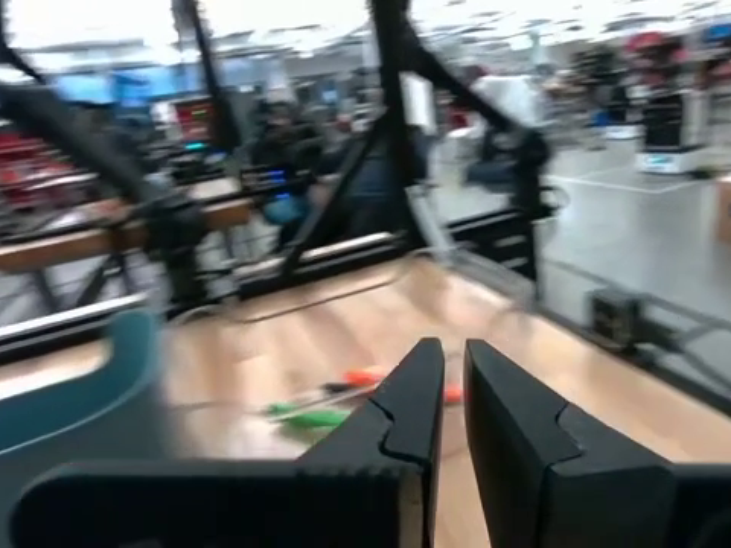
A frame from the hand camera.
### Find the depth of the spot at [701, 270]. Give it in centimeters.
248.2

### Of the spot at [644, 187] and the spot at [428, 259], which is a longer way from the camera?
spot at [644, 187]

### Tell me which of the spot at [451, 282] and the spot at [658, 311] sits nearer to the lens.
spot at [451, 282]

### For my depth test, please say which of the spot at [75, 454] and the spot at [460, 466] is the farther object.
spot at [460, 466]

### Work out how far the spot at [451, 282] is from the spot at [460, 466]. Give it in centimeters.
36.0

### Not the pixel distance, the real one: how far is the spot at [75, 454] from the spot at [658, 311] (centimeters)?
243.0

